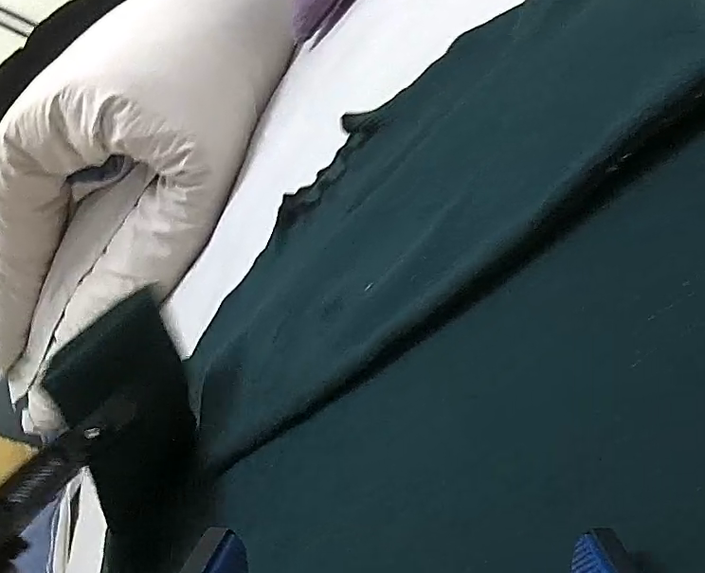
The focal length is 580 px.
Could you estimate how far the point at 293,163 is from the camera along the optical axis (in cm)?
55.8

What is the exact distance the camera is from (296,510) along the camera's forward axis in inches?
9.20

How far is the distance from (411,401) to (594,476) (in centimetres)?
8.7

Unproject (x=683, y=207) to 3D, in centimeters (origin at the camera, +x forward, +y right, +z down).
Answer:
(13.8, 8.5, -2.4)

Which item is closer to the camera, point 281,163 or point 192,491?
point 192,491

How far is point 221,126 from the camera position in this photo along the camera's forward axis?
0.728 m

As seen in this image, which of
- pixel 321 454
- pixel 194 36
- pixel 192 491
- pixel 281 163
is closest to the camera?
pixel 321 454

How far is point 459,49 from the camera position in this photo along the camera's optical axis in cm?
32.8

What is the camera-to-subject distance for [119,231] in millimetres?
816

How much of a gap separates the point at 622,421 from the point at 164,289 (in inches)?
30.35

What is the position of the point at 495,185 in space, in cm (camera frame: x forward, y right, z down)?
(21.5, 5.2, -3.9)

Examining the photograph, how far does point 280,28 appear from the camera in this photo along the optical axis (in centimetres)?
99.0

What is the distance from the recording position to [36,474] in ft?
0.765

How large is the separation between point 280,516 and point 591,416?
0.517 feet

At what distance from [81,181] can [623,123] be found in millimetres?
825

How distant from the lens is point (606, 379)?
0.134 meters

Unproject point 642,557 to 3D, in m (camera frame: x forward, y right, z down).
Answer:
(0.102, 0.059, 0.053)

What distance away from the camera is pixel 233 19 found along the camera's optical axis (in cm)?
86.0

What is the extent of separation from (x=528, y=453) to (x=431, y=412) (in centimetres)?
4.9

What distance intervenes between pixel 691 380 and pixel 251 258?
0.448m

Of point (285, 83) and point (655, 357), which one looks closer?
point (655, 357)

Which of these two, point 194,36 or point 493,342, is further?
point 194,36

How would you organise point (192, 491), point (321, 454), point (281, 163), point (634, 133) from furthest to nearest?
point (281, 163) → point (192, 491) → point (321, 454) → point (634, 133)
